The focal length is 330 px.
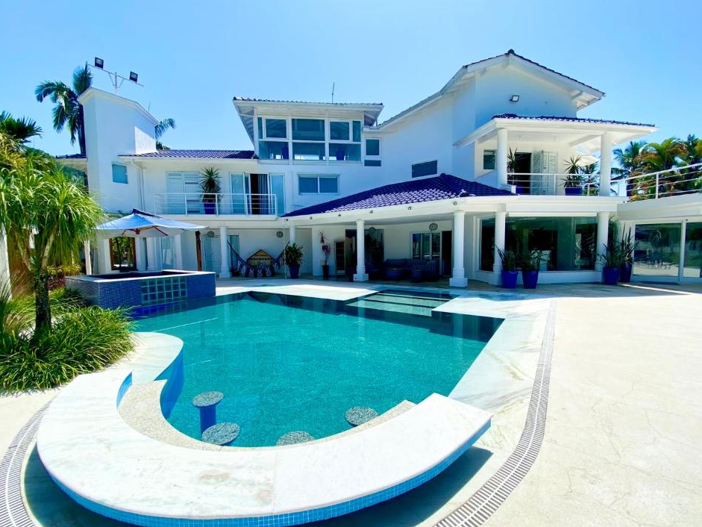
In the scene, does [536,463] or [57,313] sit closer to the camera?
[536,463]

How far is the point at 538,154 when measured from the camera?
1580 centimetres

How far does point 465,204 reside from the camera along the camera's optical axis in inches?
479

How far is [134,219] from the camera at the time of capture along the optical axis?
11.4 meters

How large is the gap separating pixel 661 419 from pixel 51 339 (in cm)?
838

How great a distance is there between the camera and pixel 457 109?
16059 millimetres

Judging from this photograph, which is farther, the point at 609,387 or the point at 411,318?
the point at 411,318

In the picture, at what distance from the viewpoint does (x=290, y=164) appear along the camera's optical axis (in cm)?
1898

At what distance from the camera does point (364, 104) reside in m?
18.3

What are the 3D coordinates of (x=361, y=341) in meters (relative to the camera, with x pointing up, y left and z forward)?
(-1.80, -0.23, 7.53)

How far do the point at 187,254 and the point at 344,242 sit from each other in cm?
913

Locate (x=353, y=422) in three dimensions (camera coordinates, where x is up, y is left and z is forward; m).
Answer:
(-2.02, -0.02, 4.15)

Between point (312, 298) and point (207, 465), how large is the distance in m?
9.98

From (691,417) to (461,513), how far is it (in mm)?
3141

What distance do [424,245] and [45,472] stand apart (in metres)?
17.0

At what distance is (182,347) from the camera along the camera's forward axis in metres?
6.77

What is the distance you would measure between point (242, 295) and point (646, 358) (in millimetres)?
12213

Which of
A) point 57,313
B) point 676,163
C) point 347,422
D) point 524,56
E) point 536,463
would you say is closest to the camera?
point 536,463

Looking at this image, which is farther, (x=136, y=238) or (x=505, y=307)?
(x=136, y=238)

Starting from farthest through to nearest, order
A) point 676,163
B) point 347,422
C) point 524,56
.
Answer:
point 676,163, point 524,56, point 347,422

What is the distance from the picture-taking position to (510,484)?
2.61 m

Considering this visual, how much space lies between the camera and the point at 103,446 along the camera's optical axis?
269 cm

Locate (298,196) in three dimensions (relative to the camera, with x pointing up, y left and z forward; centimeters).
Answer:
(392, 311, 1931)
